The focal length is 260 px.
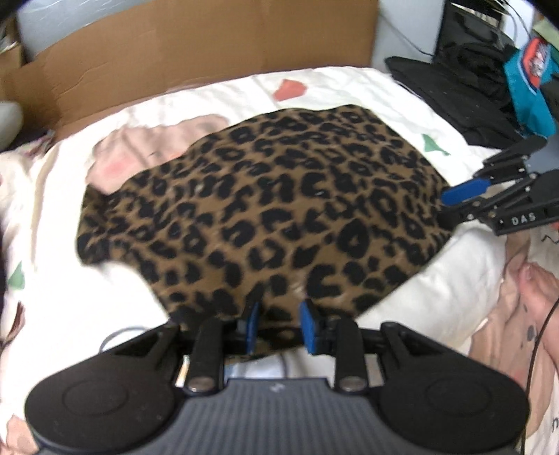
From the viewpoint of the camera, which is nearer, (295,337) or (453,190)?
(295,337)

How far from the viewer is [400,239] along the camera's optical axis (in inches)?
6.69

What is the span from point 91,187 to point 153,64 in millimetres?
348

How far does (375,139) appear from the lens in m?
0.234

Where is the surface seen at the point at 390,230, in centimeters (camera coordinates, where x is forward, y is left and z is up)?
(17.3, -8.3, 1.4)

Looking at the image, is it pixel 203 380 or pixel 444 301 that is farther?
pixel 444 301

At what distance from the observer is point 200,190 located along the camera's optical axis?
0.194 m

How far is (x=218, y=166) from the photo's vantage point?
0.203m

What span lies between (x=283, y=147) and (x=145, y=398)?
20.1cm

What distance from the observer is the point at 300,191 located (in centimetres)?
18.0

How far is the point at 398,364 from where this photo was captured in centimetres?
6.5

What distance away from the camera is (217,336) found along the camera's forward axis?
86 mm

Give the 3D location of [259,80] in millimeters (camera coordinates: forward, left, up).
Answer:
(374, 27, 289)

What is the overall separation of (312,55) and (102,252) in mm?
518

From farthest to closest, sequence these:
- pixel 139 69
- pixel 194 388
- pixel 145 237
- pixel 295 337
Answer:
pixel 139 69, pixel 145 237, pixel 295 337, pixel 194 388

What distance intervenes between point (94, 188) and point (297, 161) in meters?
0.205

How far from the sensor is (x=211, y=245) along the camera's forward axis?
169 mm

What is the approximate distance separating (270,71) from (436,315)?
0.516 meters

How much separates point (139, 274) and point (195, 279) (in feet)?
0.204

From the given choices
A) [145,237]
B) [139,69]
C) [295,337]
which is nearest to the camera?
[295,337]

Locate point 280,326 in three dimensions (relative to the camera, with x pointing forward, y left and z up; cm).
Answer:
(14.7, -0.3, -4.4)

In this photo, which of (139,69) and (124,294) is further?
(139,69)

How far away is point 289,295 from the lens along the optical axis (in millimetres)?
149
